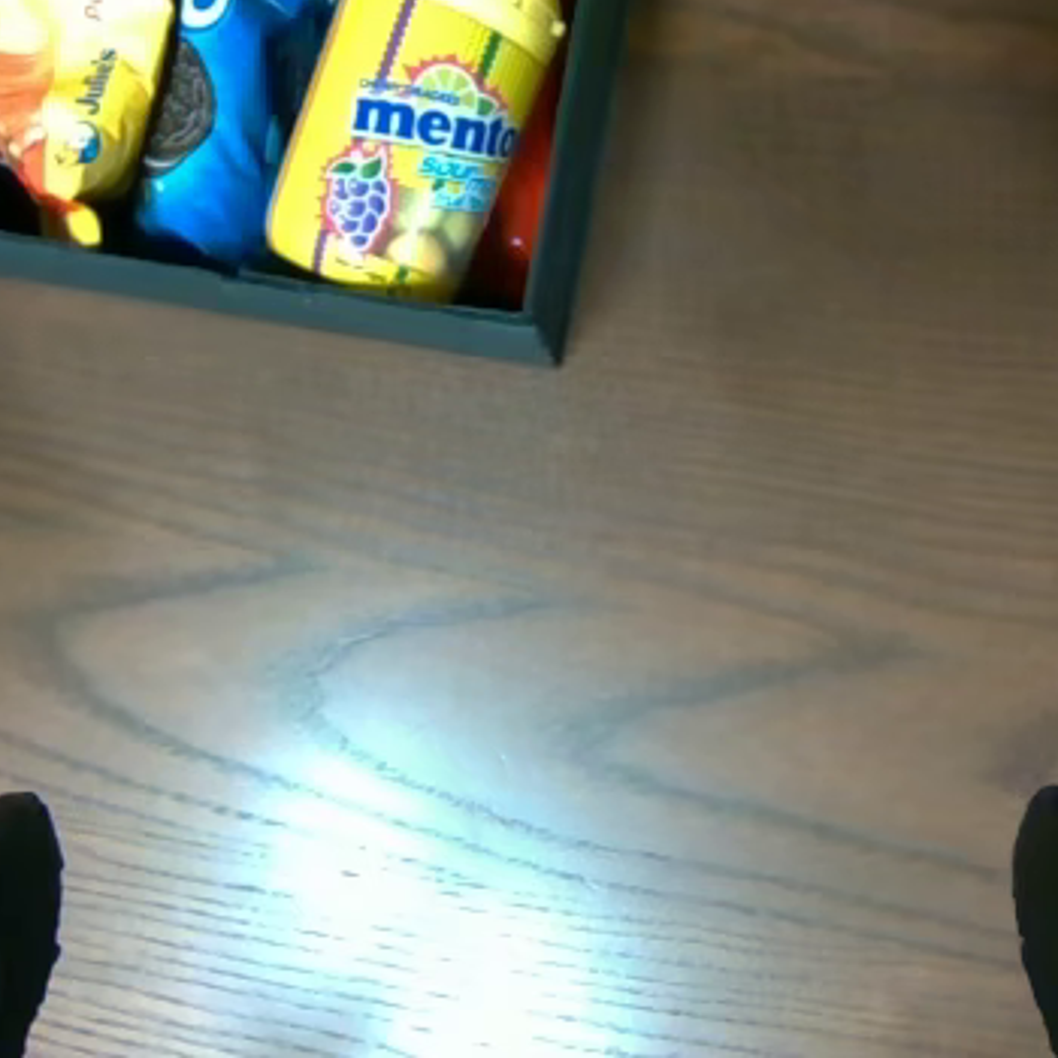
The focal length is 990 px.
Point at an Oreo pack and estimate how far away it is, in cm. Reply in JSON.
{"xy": [213, 152], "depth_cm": 26.5}
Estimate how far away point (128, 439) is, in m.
0.338
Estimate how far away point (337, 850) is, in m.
0.331
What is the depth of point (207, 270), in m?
0.269
